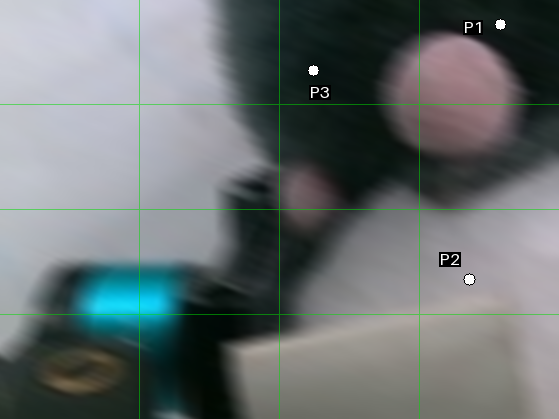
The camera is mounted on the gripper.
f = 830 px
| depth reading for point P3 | 0.082 m |
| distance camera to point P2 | 0.071 m |
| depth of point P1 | 0.072 m |
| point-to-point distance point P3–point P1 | 0.019 m |
